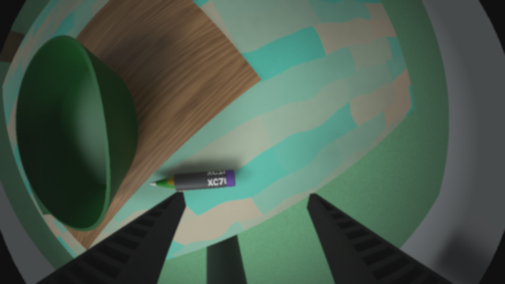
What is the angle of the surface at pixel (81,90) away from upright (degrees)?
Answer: 90 deg
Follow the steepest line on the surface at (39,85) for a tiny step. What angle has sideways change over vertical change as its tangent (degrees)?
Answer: 12 deg
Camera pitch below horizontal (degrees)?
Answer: 74 deg
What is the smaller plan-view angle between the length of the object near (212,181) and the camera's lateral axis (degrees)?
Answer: 2 deg
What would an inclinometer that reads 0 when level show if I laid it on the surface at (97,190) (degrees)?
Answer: 77 deg
